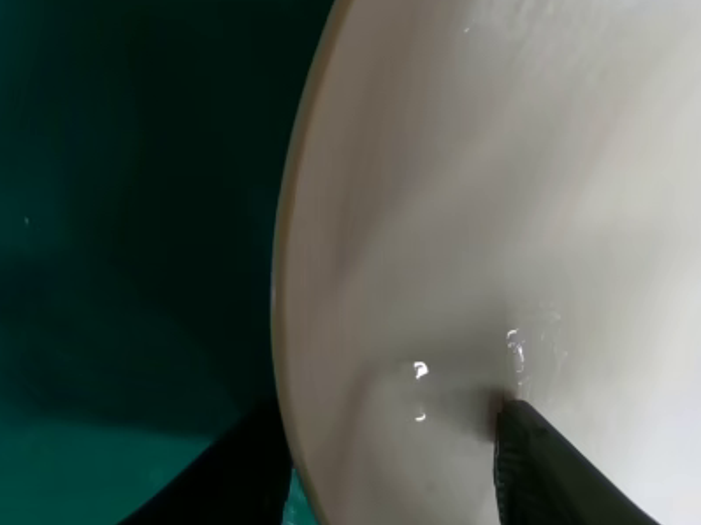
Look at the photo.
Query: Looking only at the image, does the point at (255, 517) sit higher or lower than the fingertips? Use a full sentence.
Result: The point at (255, 517) is lower in the image.
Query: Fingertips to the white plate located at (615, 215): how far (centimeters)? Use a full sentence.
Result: From the fingertips, the distance to the white plate comes to 5.2 centimetres.
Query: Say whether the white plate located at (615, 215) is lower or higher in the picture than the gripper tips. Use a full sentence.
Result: In the picture, the white plate located at (615, 215) appears higher than the gripper tips.
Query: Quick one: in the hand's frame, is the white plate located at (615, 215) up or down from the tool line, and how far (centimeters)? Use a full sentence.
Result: In gripper coordinates, the vertical correction needed to align with the white plate located at (615, 215) is 3.1 centimetres up.
